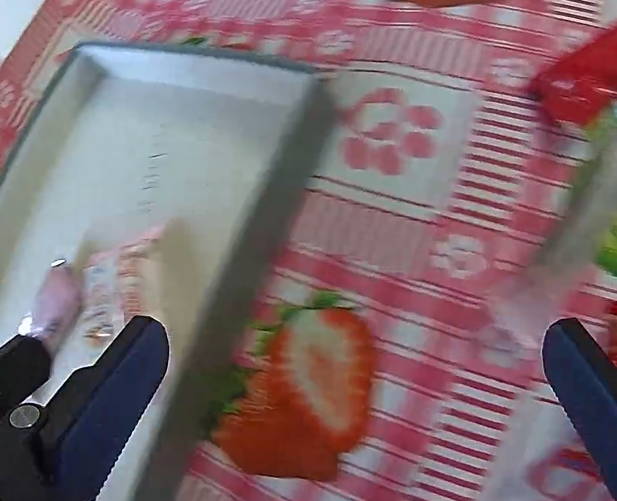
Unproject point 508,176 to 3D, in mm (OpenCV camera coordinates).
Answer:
(82, -29, 172)

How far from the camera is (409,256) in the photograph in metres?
0.180

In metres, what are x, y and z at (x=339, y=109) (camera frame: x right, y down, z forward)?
(0.014, -0.066, 0.204)

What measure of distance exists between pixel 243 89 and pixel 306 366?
0.142 meters

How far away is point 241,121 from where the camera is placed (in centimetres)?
22.8

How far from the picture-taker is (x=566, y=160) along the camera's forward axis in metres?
0.164

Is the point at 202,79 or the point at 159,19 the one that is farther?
the point at 159,19

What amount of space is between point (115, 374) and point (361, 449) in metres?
0.111

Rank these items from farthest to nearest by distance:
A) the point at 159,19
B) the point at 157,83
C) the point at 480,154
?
the point at 159,19, the point at 157,83, the point at 480,154

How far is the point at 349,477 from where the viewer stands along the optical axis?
163 millimetres

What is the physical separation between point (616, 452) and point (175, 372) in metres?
0.142

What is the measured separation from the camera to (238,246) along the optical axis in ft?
0.554

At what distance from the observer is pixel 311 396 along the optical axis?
0.584ft

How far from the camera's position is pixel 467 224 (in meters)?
0.174

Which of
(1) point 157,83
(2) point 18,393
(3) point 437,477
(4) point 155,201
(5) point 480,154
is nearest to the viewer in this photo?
(2) point 18,393

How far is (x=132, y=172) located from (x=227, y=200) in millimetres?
73

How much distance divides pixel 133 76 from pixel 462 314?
24.8 cm

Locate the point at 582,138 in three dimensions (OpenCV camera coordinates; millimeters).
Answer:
(117, -45, 164)

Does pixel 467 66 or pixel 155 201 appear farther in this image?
pixel 155 201

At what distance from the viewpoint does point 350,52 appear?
22.0cm

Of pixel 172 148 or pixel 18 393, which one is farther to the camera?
pixel 172 148

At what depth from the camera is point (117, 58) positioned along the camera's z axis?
0.259 m

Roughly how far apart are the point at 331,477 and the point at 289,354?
5.4cm
